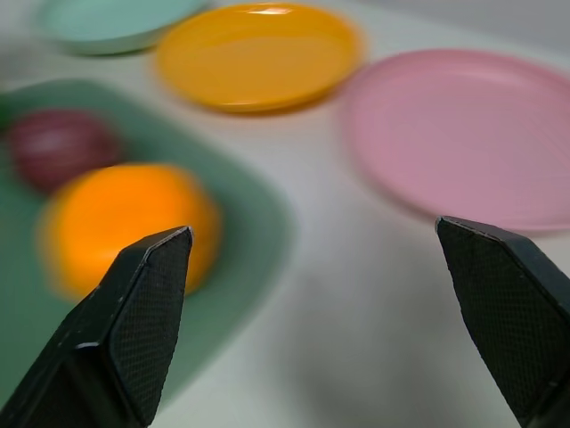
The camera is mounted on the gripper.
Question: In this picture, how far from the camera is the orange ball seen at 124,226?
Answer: 15.4 cm from the camera.

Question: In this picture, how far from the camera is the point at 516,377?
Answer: 6.8 cm from the camera.

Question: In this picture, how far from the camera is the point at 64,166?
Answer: 20.1 cm from the camera.

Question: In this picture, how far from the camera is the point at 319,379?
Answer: 16.4 cm from the camera.

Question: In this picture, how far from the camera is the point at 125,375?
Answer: 6.0 cm from the camera.

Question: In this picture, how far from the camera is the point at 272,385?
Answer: 16.4 cm from the camera.

